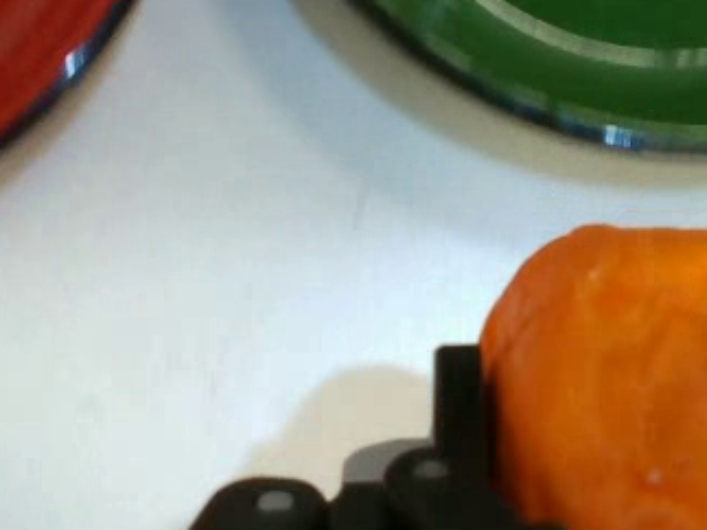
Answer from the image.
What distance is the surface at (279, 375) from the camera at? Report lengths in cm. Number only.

33.9

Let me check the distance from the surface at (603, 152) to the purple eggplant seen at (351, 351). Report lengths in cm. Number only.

Not in this picture

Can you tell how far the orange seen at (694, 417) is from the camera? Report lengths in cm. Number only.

14.8

